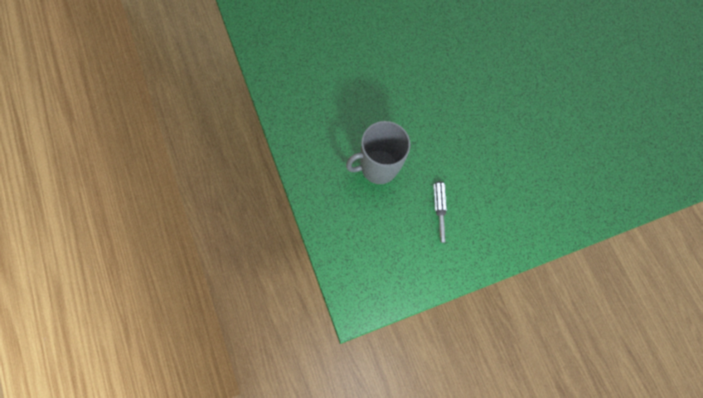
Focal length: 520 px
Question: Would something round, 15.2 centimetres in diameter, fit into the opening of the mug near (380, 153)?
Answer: No

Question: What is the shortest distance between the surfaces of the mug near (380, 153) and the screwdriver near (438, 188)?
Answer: ~7.3 centimetres

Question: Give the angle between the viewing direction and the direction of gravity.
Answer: ~18 degrees

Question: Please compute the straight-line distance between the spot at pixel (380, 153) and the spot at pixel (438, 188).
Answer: ~13.5 centimetres

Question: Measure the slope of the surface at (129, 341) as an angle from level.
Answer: ~90 degrees

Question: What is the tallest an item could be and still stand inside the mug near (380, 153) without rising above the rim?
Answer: ~11.3 centimetres

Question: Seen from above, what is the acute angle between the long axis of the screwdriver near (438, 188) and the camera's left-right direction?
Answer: ~89 degrees

